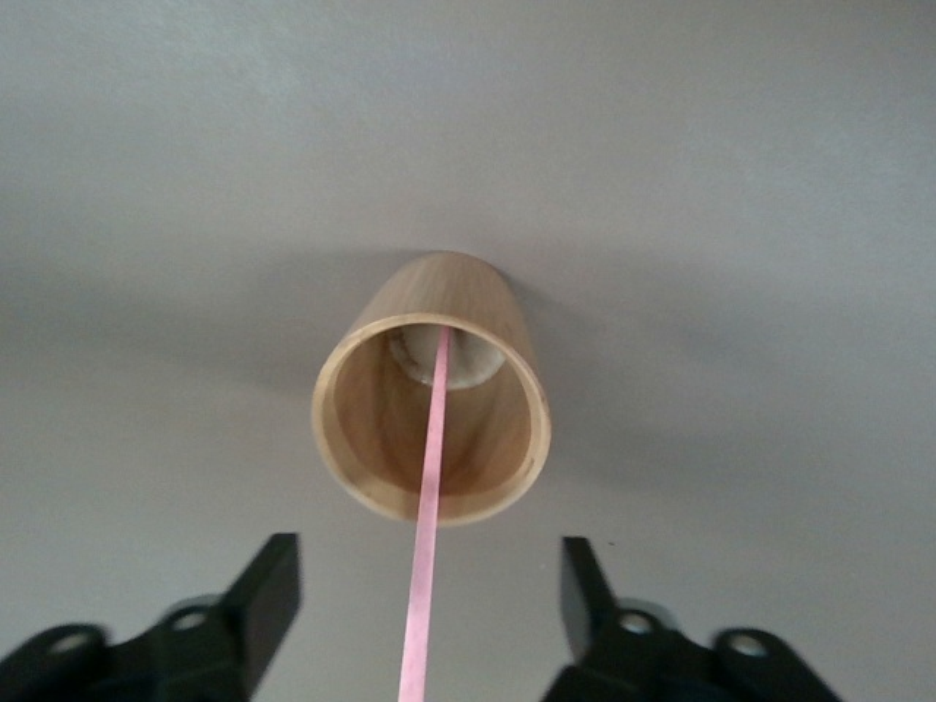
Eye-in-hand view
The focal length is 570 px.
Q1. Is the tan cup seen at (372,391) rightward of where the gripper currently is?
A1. no

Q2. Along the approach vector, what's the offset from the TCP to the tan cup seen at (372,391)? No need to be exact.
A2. 3 inches

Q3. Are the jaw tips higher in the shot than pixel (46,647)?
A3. yes

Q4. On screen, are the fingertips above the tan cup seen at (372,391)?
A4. no

